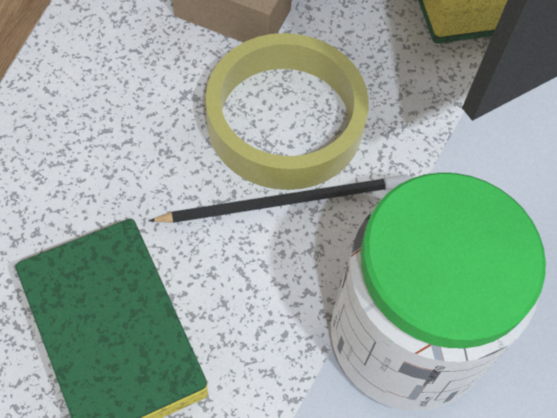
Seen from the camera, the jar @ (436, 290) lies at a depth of 335 mm.
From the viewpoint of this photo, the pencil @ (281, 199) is 466 mm away.
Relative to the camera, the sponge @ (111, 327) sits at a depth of 410 mm.
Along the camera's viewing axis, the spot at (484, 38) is 533 mm out.
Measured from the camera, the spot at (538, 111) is 509 mm away.
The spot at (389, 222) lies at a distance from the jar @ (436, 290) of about 34 mm.
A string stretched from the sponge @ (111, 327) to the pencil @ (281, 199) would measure 118 mm.
